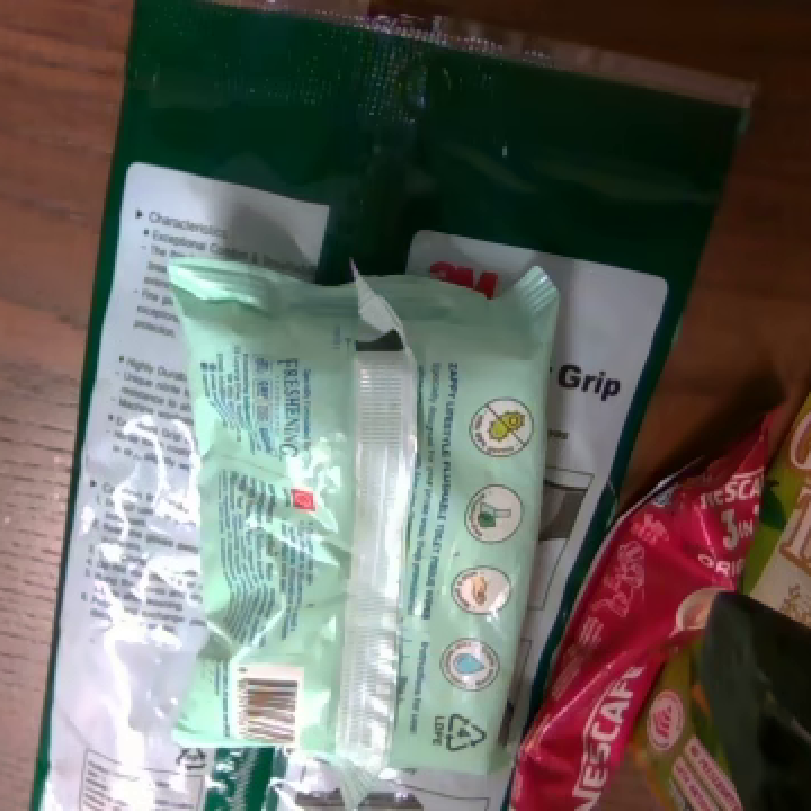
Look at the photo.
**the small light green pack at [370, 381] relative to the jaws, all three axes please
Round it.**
0.01 meters to the right; 0.01 meters up; 0.06 meters forward

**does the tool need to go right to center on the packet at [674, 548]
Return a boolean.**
true

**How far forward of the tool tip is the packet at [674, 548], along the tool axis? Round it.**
0.07 meters

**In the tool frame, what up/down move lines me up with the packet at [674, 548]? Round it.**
0.03 meters down

